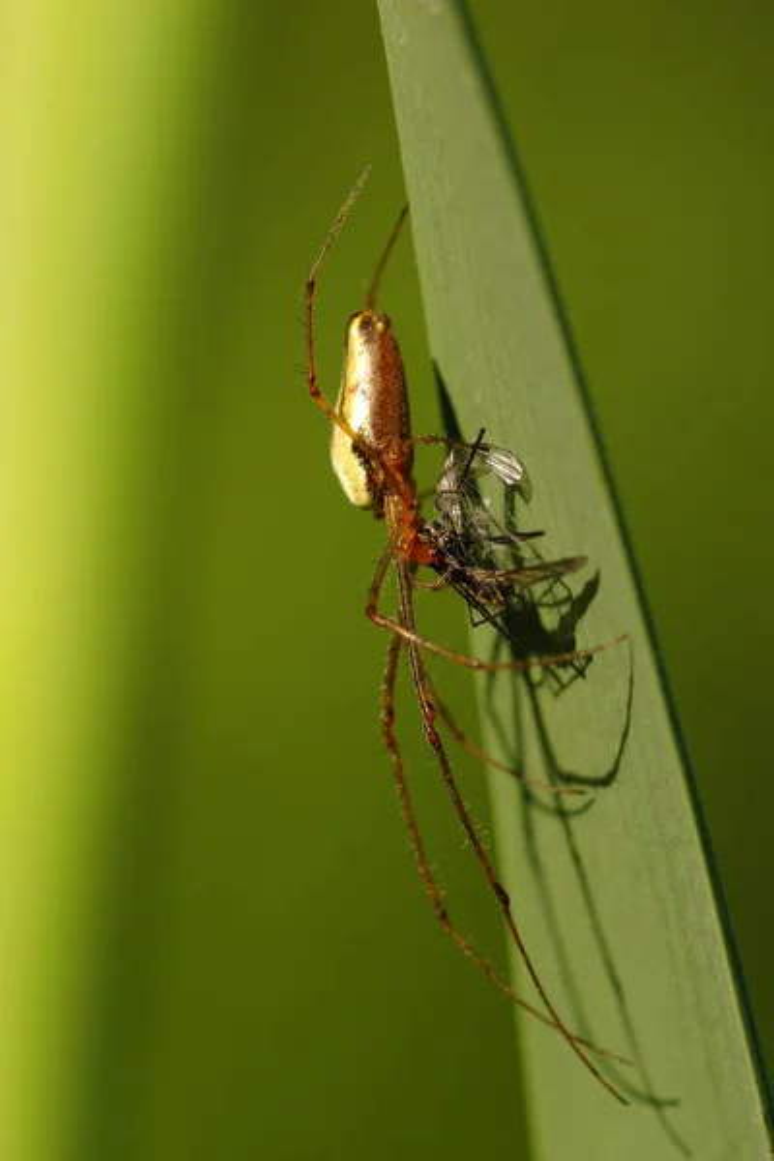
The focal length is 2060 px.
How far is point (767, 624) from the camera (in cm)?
10.6
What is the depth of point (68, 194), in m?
0.072
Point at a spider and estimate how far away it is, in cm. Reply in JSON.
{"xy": [428, 548], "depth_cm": 9.0}
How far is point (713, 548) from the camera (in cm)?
10.6
